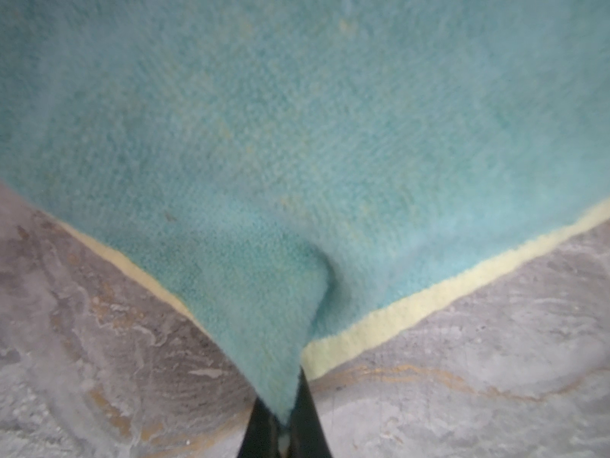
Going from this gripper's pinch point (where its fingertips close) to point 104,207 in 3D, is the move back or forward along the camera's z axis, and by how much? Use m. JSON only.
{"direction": "back", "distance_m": 0.020}

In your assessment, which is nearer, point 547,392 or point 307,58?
point 307,58

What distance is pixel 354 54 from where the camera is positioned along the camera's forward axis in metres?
0.07

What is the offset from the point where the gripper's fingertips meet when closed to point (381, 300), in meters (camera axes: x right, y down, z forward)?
(0.035, -0.029, 0.000)

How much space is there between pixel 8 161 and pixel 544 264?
0.591 feet

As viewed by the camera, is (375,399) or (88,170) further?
(375,399)

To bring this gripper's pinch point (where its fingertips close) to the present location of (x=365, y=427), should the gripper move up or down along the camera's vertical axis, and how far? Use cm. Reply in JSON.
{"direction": "down", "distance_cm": 2.3}

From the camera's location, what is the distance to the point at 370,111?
69mm

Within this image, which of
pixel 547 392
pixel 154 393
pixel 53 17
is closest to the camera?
pixel 53 17

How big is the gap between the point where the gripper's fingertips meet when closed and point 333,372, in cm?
2.0

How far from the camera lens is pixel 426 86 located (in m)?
0.07

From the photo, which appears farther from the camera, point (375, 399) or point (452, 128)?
point (375, 399)

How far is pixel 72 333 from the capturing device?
0.08m

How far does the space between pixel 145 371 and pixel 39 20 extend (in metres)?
0.10

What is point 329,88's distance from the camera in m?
0.07

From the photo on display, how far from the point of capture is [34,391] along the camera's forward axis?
82 mm

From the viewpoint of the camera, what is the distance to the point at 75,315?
7.9 centimetres

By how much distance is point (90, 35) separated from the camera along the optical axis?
0.213 feet

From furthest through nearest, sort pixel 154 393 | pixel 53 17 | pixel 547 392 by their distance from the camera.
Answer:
pixel 547 392, pixel 154 393, pixel 53 17

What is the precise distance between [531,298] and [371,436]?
8.2 centimetres

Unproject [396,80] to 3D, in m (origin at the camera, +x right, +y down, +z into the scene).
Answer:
(0.023, -0.035, 0.068)

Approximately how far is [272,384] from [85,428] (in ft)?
0.25

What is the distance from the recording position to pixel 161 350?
86 millimetres

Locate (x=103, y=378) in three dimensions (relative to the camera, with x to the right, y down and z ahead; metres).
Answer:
(-0.073, 0.050, 0.085)

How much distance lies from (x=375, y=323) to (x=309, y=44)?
8.4 cm

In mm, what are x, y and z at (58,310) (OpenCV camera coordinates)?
(-82, 25, 78)

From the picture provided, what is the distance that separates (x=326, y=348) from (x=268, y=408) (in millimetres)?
29
